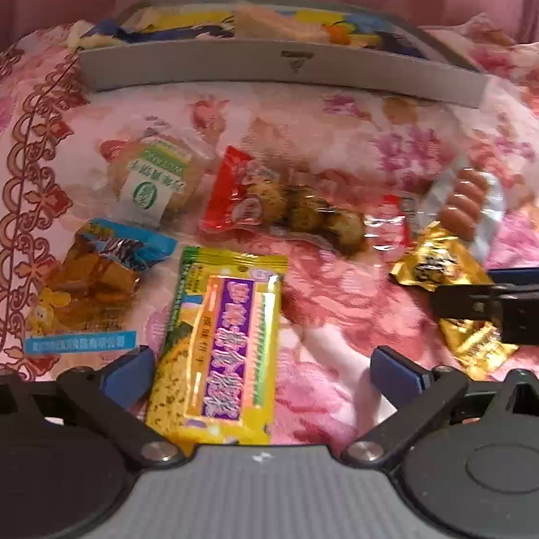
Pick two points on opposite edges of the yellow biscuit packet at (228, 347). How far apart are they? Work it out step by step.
Actual size ≈ 5.0 cm
Edge pixels: (165, 340), (277, 354)
Size in pixels = √((277 - 165)² + (354 - 340)²) = 113 px
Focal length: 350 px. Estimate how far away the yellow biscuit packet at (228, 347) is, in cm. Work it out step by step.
Distance = focal length × actual size / size in pixels = 350 × 5.0 / 113 = 15.5 cm
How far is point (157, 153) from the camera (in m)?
0.18
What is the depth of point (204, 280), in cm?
17.3
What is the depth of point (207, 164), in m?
0.21
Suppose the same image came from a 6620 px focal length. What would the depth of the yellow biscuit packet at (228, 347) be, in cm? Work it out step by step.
Distance = focal length × actual size / size in pixels = 6620 × 5.0 / 113 = 292.9 cm
